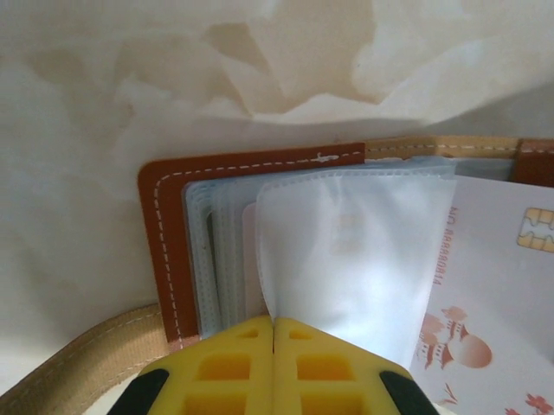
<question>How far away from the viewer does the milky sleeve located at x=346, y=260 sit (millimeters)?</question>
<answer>89 mm</answer>
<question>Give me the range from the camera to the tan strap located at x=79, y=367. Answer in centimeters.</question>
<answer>8.7 cm</answer>
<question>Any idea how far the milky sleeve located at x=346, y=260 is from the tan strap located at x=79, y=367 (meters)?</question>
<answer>0.074 m</answer>
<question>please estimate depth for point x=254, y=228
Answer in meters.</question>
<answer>0.081 m</answer>
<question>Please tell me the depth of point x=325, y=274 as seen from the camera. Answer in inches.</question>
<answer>3.5 in</answer>
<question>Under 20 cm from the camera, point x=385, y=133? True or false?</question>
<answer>true</answer>
